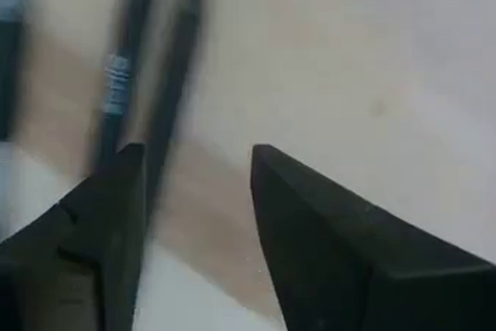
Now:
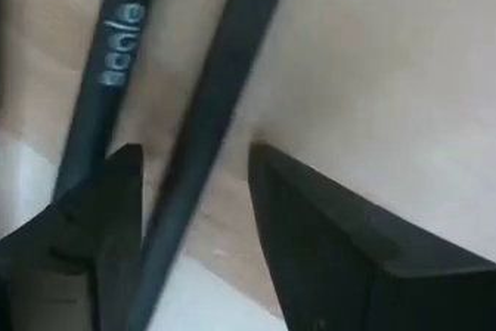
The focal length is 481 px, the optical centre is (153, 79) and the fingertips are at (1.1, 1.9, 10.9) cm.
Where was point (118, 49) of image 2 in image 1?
[114, 88]
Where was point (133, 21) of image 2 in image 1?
[122, 70]
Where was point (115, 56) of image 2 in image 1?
[112, 93]
